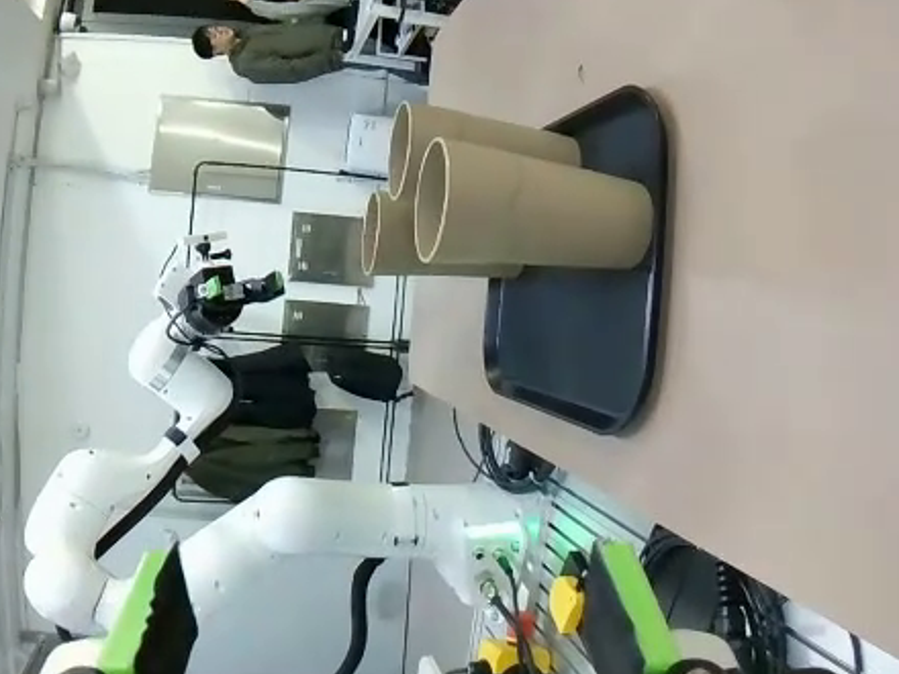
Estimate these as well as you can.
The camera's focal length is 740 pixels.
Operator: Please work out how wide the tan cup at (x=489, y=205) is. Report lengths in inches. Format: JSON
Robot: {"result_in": 2.8}
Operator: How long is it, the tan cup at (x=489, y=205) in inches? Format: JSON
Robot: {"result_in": 6.7}
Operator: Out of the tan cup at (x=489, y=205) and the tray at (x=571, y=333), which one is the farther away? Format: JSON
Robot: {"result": "tray"}
